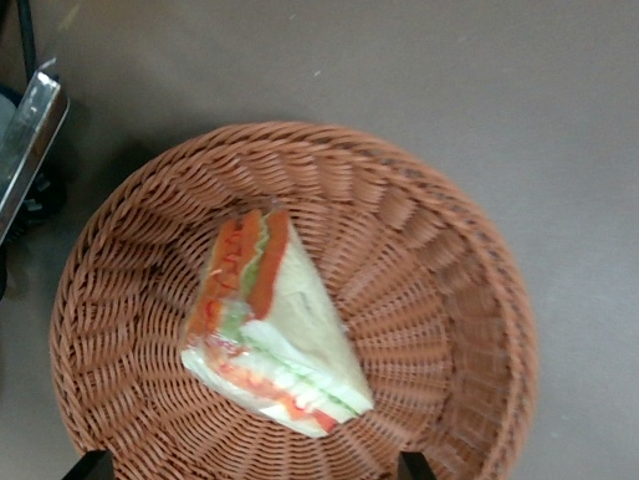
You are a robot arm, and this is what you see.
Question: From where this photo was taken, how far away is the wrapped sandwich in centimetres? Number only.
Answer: 20.3

